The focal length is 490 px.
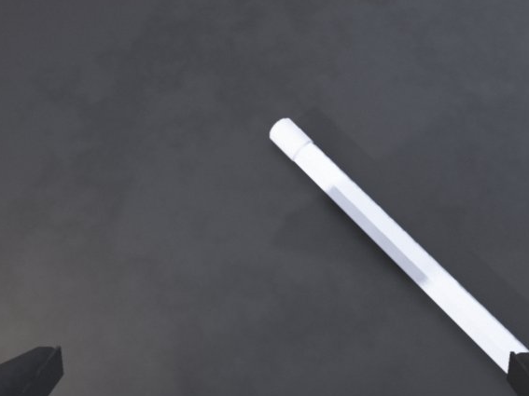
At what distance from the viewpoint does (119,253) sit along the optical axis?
6.55 inches

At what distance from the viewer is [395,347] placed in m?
0.152

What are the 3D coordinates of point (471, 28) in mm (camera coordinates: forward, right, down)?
(199, 85, -70)

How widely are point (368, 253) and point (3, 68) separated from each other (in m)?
0.160

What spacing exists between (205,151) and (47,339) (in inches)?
3.17

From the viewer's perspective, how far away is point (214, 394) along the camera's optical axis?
0.148m

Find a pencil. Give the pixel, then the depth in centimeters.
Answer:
[399, 245], 15.5 centimeters

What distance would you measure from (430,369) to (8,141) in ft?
0.546

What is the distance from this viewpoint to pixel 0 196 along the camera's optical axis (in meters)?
0.176

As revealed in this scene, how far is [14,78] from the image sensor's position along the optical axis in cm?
19.6

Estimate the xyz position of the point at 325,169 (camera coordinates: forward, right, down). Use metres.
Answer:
(0.166, 0.020, -0.010)

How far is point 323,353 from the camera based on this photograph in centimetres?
15.2

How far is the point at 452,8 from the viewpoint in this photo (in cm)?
20.4

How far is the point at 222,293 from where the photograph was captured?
160mm

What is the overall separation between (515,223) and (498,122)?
0.131 feet
